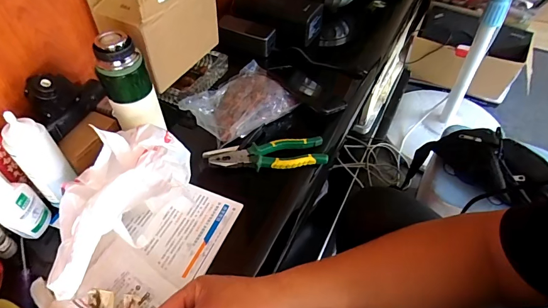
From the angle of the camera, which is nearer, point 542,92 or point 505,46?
point 505,46

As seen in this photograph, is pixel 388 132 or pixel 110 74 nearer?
pixel 110 74

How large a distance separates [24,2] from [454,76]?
4.008 feet

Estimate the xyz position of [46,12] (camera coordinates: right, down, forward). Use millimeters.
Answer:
(-329, -204, 515)

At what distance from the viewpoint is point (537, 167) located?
76.6 centimetres

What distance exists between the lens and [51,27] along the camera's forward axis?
1.731ft

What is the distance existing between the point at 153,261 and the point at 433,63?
112.4 cm

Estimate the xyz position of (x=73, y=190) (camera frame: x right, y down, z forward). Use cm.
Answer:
(-25.0, 4.6, 44.3)

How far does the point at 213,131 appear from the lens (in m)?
0.591

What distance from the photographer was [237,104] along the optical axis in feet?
2.070

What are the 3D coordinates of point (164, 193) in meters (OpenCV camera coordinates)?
(-0.124, 0.044, 0.403)

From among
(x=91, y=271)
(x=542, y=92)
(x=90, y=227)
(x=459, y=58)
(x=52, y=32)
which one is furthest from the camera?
(x=542, y=92)

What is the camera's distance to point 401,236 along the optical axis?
0.370 meters

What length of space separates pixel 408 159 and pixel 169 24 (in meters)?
0.792

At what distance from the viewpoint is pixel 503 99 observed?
4.046 feet

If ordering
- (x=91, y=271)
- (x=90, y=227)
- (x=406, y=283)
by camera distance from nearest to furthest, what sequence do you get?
(x=406, y=283) → (x=90, y=227) → (x=91, y=271)

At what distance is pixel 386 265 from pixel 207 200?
0.957 feet

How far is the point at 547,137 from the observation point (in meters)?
1.202

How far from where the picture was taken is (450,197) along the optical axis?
74.3 centimetres

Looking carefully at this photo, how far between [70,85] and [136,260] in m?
0.283

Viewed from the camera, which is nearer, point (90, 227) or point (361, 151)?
point (90, 227)

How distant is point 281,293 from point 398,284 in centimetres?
11.2

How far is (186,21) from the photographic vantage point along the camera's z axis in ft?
2.053
